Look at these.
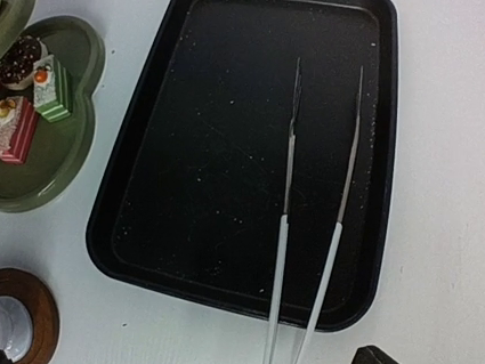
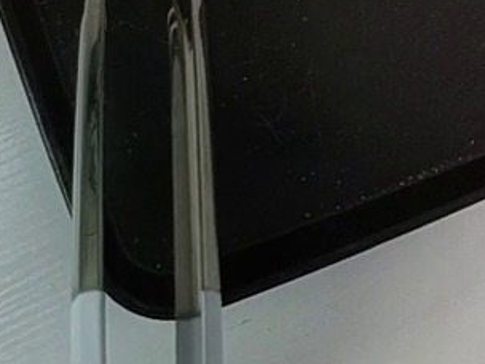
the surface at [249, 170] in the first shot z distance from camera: 344 mm
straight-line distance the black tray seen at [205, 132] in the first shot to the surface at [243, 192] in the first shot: 68 mm
